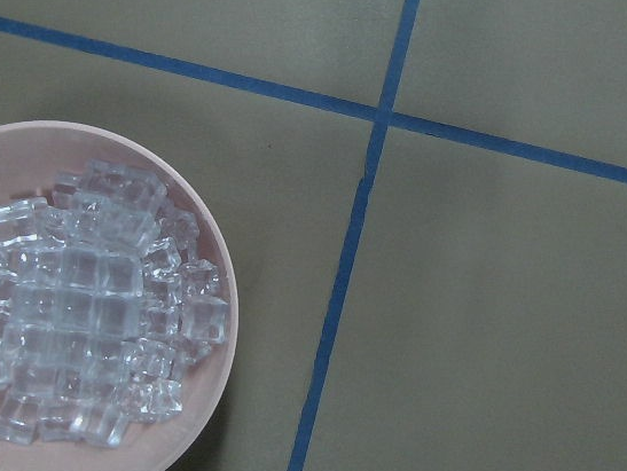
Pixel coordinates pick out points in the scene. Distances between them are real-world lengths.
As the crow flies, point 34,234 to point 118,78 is 5.0 inches.
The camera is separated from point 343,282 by 14.6 inches.
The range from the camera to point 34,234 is 12.4 inches.
